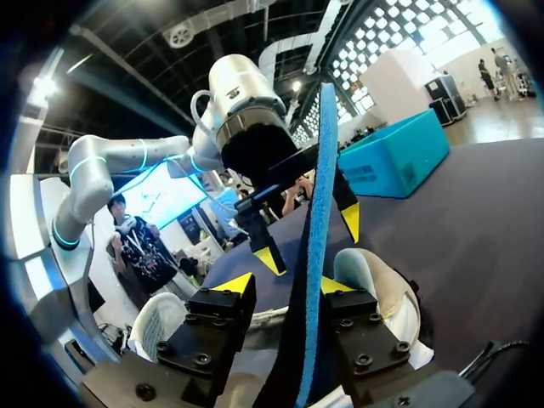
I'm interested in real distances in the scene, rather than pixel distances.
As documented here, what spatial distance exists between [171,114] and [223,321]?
7.104m

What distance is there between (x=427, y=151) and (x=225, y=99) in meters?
0.466

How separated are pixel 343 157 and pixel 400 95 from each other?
18.770 ft

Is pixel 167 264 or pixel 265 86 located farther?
pixel 167 264

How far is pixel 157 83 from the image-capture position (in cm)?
345.6

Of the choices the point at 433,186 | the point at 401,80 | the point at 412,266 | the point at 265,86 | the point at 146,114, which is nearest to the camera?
the point at 412,266

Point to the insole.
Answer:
[321,187]

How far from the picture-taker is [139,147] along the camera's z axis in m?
0.389

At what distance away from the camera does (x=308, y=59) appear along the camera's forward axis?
5128 millimetres

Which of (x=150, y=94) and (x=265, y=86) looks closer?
(x=265, y=86)

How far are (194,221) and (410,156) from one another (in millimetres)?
5081

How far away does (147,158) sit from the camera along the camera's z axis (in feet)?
1.398

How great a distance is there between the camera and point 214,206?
3.188 m

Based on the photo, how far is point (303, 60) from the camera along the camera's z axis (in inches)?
207.88

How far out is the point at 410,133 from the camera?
1.042 ft

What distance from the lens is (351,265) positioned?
0.092 m

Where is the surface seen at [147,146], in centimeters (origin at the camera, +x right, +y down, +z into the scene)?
(-43.3, -19.8, 41.9)

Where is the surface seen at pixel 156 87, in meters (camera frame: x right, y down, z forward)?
(-4.036, -3.839, 3.583)
